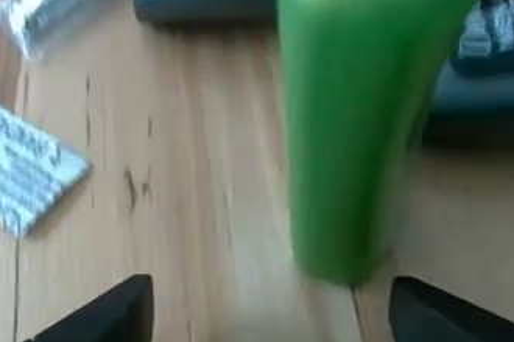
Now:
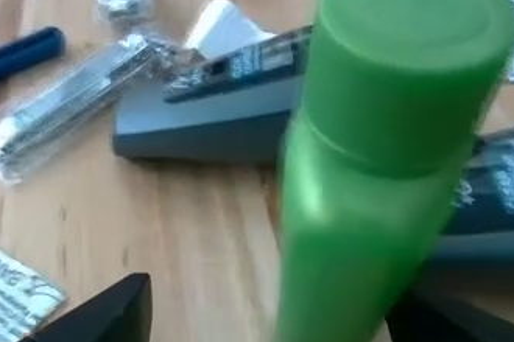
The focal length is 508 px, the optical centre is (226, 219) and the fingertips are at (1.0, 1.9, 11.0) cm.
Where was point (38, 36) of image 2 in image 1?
out of view
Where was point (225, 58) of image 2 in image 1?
out of view
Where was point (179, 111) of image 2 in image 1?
out of view
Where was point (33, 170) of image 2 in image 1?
[57, 42]
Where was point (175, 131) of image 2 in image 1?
out of view
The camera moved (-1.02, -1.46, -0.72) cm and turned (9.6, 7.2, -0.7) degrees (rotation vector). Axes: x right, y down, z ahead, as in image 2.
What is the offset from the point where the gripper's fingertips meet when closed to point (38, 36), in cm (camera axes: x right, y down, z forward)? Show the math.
Same point in image 1: out of view, so can't triangulate
Estimated depth ≈ 21.3 cm
Right of the camera ≈ -8.0 cm
Down from the camera ≈ -7.8 cm
From the fingertips = (right, down, depth) - fingertips = (-8.0, -7.8, 21.3) - (1.0, 1.9, 11.0) = (-9.0, -9.7, 10.3) cm
Is that point where the fingertips would close? no
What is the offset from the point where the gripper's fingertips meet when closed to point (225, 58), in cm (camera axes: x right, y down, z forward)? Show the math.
Same point in image 1: out of view, so can't triangulate
Estimated depth ≈ 16.0 cm
Right of the camera = (x - centre x) · depth / focal length = (225 - 226) · 16.0 / 508 = 0.0 cm
Down from the camera = (y - centre y) · depth / focal length = (58 - 219) · 16.0 / 508 = -5.1 cm
From the fingertips = (right, down, depth) - fingertips = (0.0, -5.1, 16.0) - (1.0, 1.9, 11.0) = (-1.0, -7.0, 5.0) cm
Is that point where the fingertips would close? no
